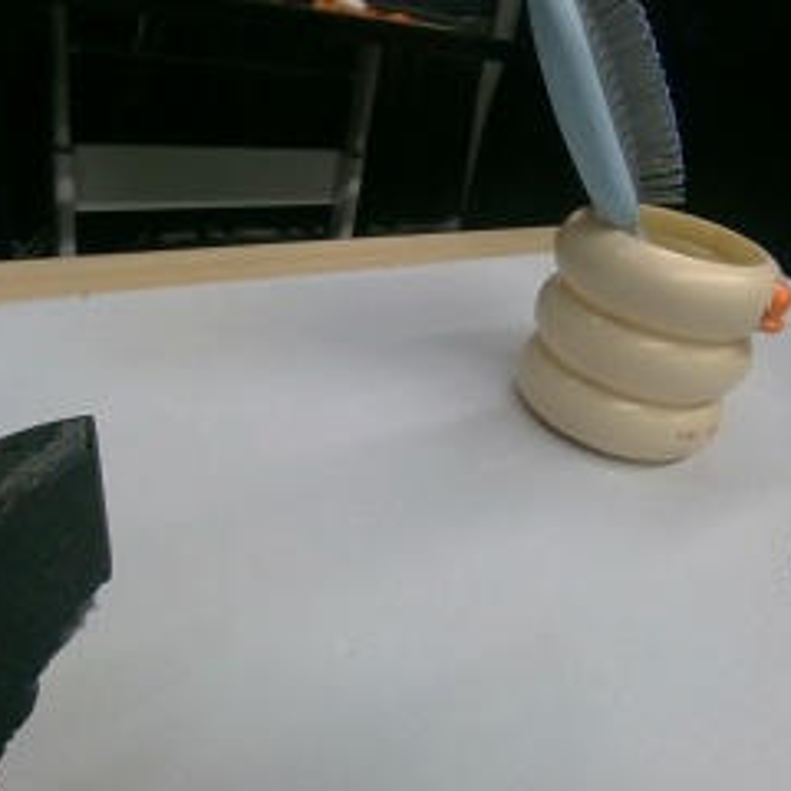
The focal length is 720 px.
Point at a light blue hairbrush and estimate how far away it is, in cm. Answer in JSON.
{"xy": [601, 57], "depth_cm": 27.0}
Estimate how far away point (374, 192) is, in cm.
235.4
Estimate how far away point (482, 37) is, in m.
1.301
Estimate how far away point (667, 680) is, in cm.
22.9
